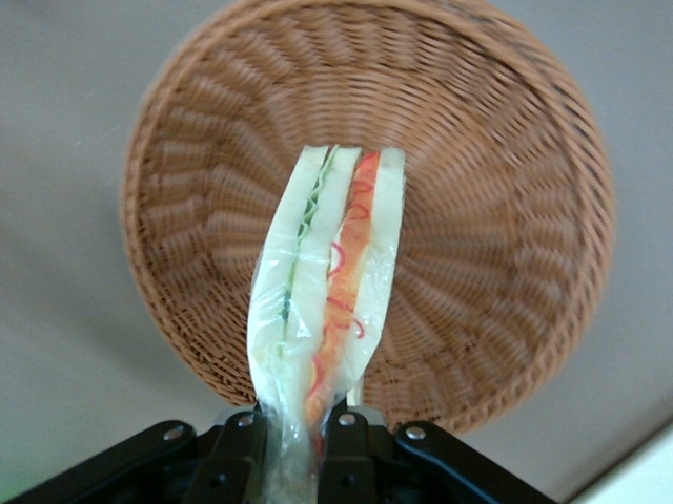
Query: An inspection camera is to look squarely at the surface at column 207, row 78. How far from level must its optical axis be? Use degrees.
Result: 30°.
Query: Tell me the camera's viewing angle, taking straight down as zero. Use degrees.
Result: 20°.
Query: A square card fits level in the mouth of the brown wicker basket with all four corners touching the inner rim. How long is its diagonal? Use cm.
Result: 26.9 centimeters.
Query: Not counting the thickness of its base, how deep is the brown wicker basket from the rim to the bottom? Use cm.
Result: 4.4 centimeters.
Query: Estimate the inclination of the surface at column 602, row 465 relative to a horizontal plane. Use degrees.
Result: 0°.
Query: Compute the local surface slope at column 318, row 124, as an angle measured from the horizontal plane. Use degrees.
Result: 4°.
